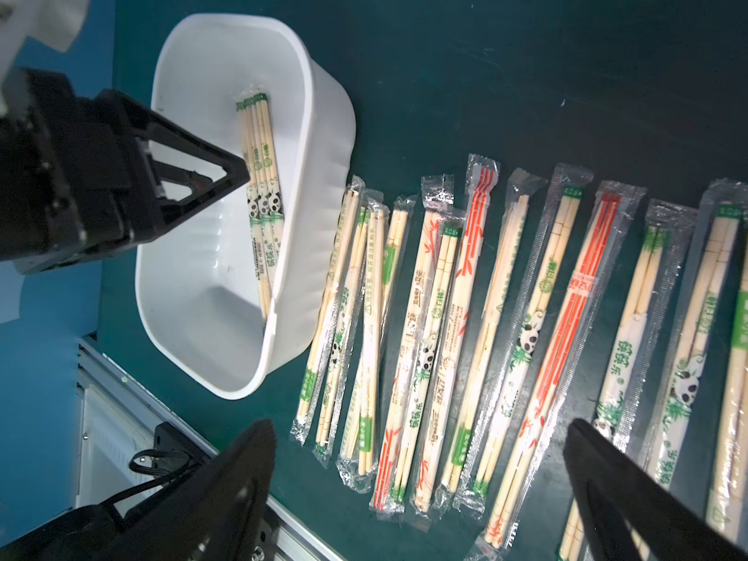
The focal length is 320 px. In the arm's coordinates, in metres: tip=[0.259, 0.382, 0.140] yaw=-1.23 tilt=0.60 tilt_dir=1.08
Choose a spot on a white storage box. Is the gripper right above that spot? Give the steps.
White storage box: at (221, 53)
Going straight down, the gripper lands at: (493, 344)
Offset right in the picture ≈ -0.207 m
Offset up in the picture ≈ 0.203 m
Picture right, in the arm's axes = (cos(yaw), sin(yaw)) = (cos(-1.23), sin(-1.23)) = (0.334, -0.942)
Picture up, in the arm's axes = (-sin(yaw), cos(yaw)) = (0.942, 0.334)
Move = offset right × picture right + offset up × picture up = -0.207 × (0.334, -0.942) + 0.203 × (0.942, 0.334) = (0.122, 0.263) m
New position = tip + move = (0.259, 0.382) + (0.122, 0.263) = (0.381, 0.645) m
Length of the move = √(0.122² + 0.263²) = 0.290 m
Lined up (within 0.02 m)? 0.290 ≥ 0.02, so no
